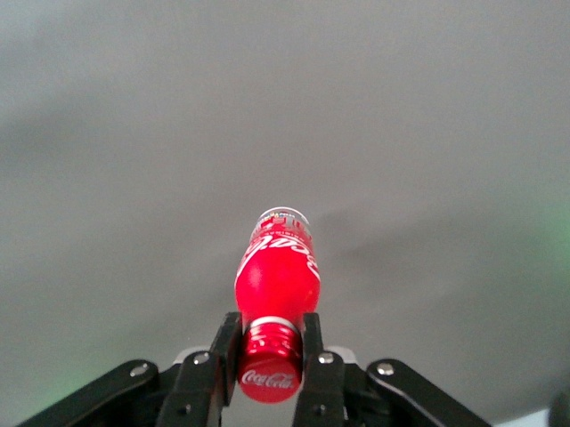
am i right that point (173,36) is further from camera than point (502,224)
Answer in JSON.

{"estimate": false}

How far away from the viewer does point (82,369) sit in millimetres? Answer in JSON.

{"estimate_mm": 465}

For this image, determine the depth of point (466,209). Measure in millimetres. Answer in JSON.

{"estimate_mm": 455}

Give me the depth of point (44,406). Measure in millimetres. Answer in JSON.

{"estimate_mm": 472}

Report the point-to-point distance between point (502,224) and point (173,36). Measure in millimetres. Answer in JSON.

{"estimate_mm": 479}

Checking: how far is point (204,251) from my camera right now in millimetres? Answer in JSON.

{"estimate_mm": 442}

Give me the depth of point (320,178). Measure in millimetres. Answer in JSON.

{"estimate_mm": 431}

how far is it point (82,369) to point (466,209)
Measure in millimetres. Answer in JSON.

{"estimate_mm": 563}

